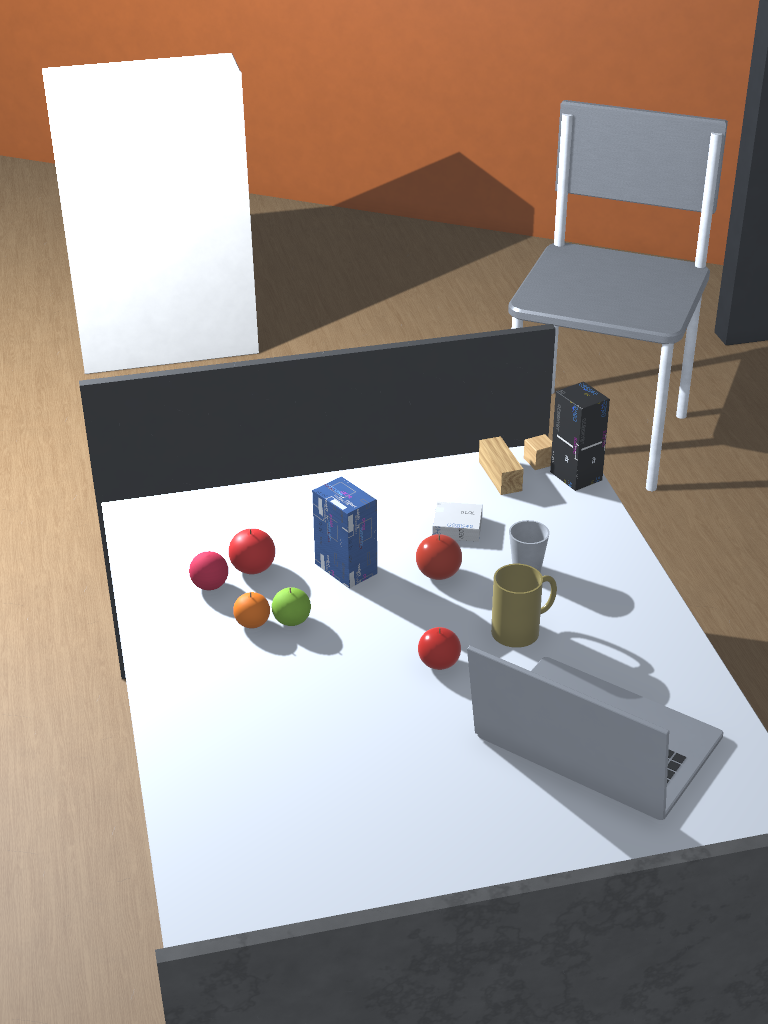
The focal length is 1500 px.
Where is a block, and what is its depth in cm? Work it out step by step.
Location: (500, 465)
Endpoints: (487, 474), (514, 456)
Apparent size = √((514 − 487)² + (474 − 456)²) = 32 px
Physical size ≈ 6.4 cm
Distance = focal length × physical size ÷ apparent size = 1500 × 6.4 ÷ 32 = 300.0 cm
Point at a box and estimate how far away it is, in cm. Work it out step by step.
Location: (458, 520)
Endpoints: (434, 519), (480, 523)
Apparent size = √((480 − 434)² + (523 − 519)²) = 46 px
Physical size ≈ 8.4 cm
Distance = focal length × physical size ÷ apparent size = 1500 × 8.4 ÷ 46 = 273.9 cm
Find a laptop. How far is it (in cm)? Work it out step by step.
Location: (589, 730)
Endpoints: (470, 682), (694, 776)
Apparent size = √((694 − 470)² + (776 − 682)²) = 243 px
Physical size ≈ 35.4 cm
Distance = focal length × physical size ÷ apparent size = 1500 × 35.4 ÷ 243 = 218.5 cm
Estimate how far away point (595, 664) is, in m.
2.402
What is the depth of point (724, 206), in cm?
484.0
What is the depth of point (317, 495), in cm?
252.5
